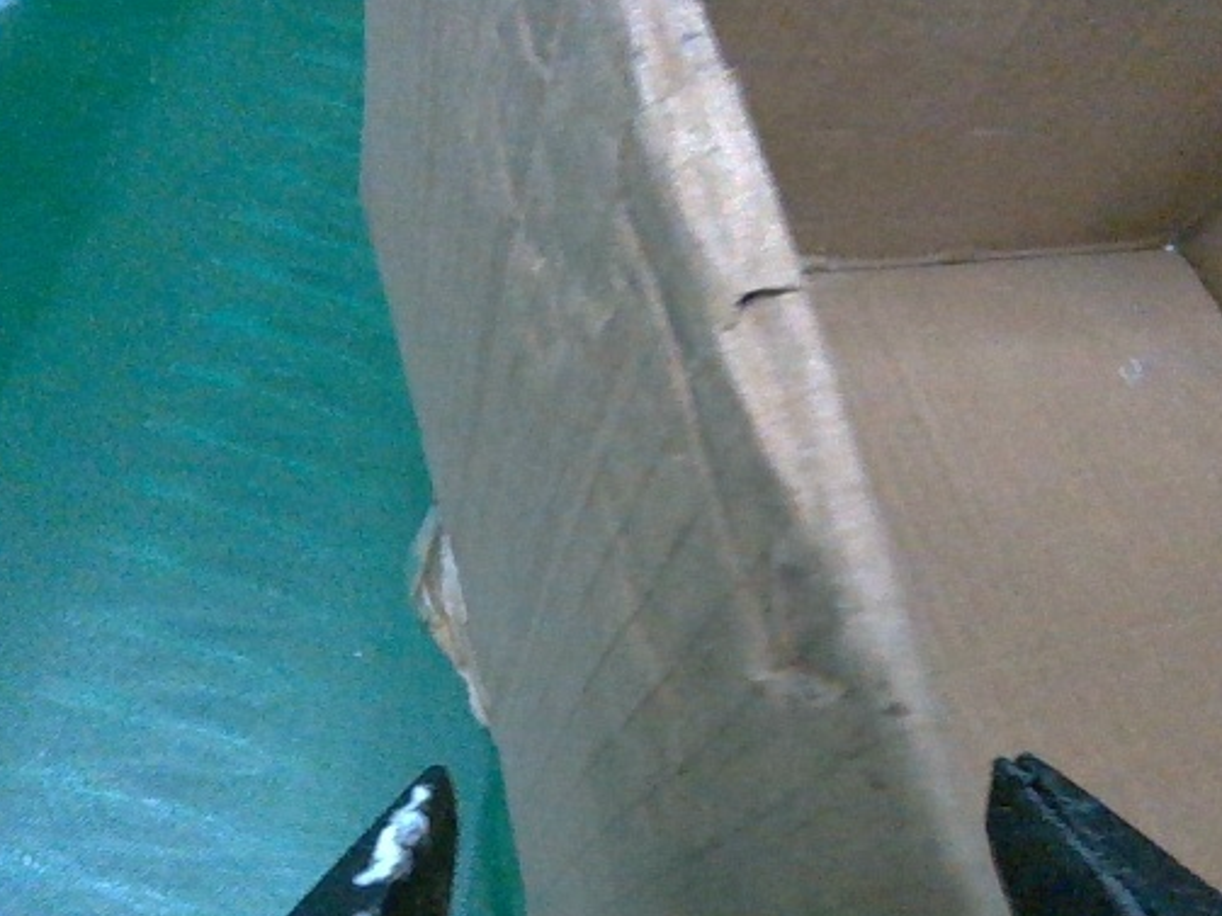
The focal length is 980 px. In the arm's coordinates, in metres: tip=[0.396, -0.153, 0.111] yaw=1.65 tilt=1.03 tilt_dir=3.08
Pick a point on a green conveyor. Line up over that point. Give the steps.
Green conveyor: at (146, 676)
Going straight down, the gripper lands at: (729, 799)
Error right in the picture ≈ -0.101 m
Error up in the picture ≈ 0.065 m
Picture right, in the arm's axes = (cos(yaw), sin(yaw)) = (cos(1.65), sin(1.65)) = (-0.079, 0.997)
Picture up, in the arm's axes = (-sin(yaw), cos(yaw)) = (-0.997, -0.079)
Move = error right · picture right + error up · picture up = -0.101 · (-0.079, 0.997) + 0.065 · (-0.997, -0.079) = (-0.057, -0.106) m
Goal = tip + move = (0.396, -0.153) + (-0.057, -0.106) = (0.339, -0.259) m
Distance to move = √((-0.057)² + (-0.106)²) = 0.120 m
Lined up to begin with (within 0.02 m)? 0.120 ≥ 0.02, so no
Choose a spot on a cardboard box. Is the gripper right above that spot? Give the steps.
Cardboard box: at (902, 348)
Going straight down, the gripper lands at: (729, 799)
Error right in the picture ≈ 0.110 m
Error up in the picture ≈ 0.190 m
Picture right, in the arm's axes = (cos(yaw), sin(yaw)) = (cos(1.65), sin(1.65)) = (-0.079, 0.997)
Picture up, in the arm's axes = (-sin(yaw), cos(yaw)) = (-0.997, -0.079)
Move = error right · picture right + error up · picture up = 0.110 · (-0.079, 0.997) + 0.190 · (-0.997, -0.079) = (-0.198, 0.095) m
Goal = tip + move = (0.396, -0.153) + (-0.198, 0.095) = (0.198, -0.058) m
Distance to move = √((-0.198)² + 0.095²) = 0.220 m
Lined up (within 0.02 m)? 0.220 ≥ 0.02, so no
